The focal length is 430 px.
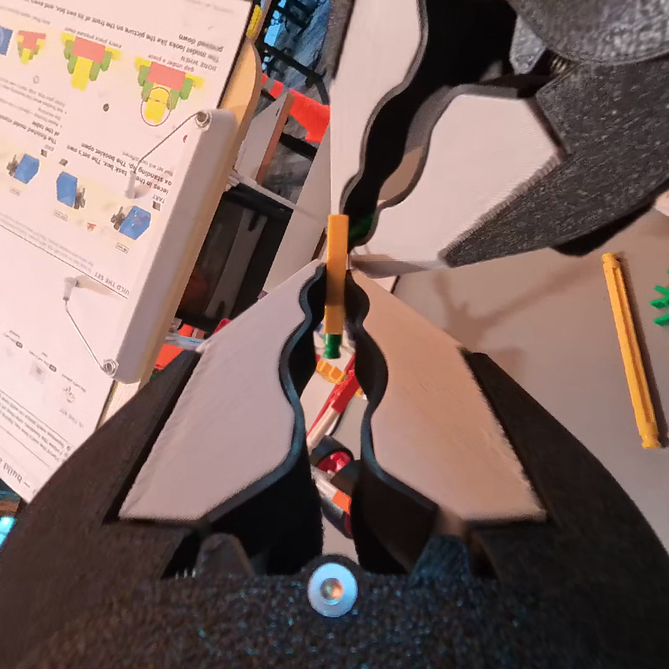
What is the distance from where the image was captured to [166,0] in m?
0.314

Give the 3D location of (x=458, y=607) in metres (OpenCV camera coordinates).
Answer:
(0.015, 0.031, 0.051)

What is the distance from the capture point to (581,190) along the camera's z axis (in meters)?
0.073

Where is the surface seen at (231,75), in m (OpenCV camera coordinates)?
(-0.073, -0.187, 0.303)

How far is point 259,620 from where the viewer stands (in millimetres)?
50

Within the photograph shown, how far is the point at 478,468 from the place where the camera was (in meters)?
0.070

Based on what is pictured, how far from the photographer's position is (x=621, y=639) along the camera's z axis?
0.168 ft

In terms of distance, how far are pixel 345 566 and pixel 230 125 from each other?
1.020 feet

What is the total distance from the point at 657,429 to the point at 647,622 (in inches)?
5.35

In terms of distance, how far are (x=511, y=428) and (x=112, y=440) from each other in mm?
70

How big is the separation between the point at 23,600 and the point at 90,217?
0.358m

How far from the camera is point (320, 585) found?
5.4cm

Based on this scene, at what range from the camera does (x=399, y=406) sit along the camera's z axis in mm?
82

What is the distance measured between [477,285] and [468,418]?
0.206 meters

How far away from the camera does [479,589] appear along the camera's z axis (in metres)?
0.052

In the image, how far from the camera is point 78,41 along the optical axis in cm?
34.9

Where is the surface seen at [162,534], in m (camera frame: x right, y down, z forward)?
(-0.024, 0.028, 0.063)
